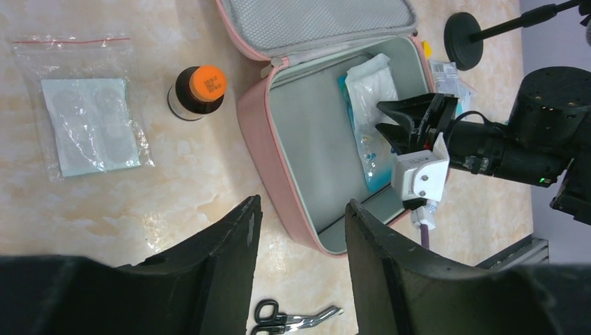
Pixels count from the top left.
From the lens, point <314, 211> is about 42cm away.
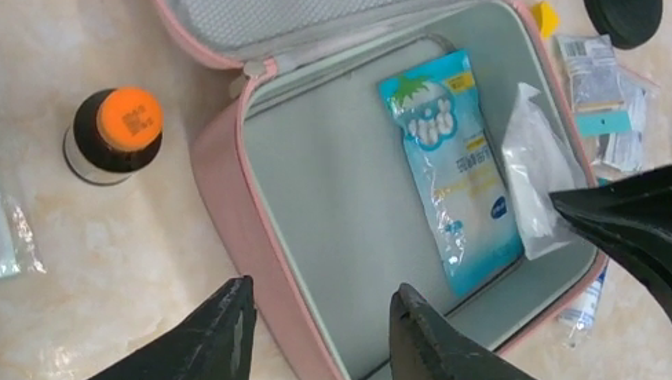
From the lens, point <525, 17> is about 44cm away.
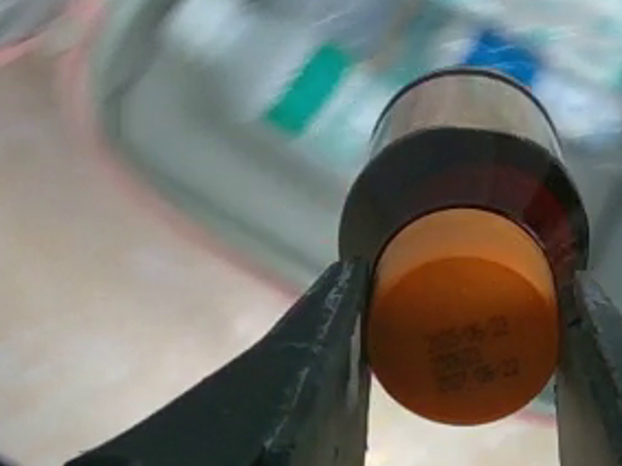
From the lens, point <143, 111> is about 37cm away.
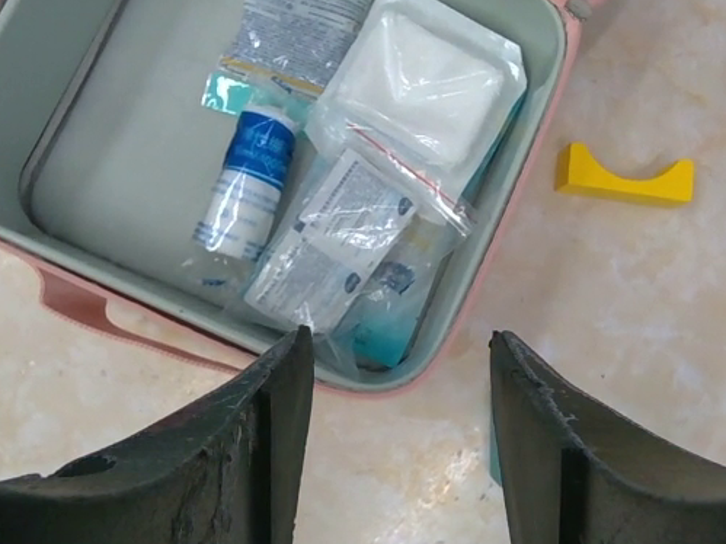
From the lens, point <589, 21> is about 38cm away.
